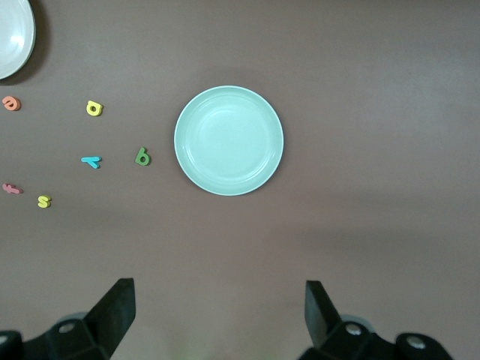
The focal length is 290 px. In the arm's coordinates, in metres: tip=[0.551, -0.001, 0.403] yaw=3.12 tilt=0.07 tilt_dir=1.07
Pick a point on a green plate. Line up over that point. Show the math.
Green plate: at (228, 139)
Going straight down, the gripper lands at: (241, 174)
Gap right in the image ≈ -0.022 m
Gap up in the image ≈ 0.066 m
Image right, in the arm's axes = (cos(yaw), sin(yaw)) = (cos(3.12), sin(3.12)) = (-1.000, 0.022)
Image up, in the arm's axes = (-sin(yaw), cos(yaw)) = (-0.022, -1.000)
Move = gap right × image right + gap up × image up = -0.022 × (-1.000, 0.022) + 0.066 × (-0.022, -1.000) = (0.021, -0.066) m
New position = tip + move = (0.551, -0.001) + (0.021, -0.066) = (0.572, -0.067) m
Length of the move = √(0.021² + (-0.066)²) = 0.069 m
Lined up before moving (within 0.02 m)? 0.069 ≥ 0.02, so no
